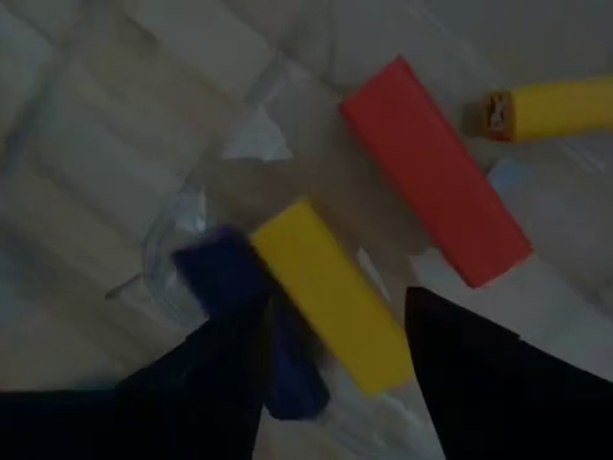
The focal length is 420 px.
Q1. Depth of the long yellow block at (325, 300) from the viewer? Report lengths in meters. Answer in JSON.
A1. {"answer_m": 0.143}

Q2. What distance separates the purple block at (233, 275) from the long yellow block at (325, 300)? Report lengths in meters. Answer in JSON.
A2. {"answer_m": 0.033}

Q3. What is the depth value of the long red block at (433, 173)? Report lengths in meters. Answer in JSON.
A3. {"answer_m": 0.129}

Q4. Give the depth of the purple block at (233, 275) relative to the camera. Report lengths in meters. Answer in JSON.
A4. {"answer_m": 0.145}

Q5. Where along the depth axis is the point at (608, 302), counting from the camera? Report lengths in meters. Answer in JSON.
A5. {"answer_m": 0.153}

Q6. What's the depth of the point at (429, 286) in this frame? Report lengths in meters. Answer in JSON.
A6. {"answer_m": 0.156}

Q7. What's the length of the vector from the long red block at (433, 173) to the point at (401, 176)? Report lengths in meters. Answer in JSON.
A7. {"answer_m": 0.010}

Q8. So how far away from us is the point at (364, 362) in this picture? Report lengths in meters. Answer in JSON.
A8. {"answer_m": 0.148}

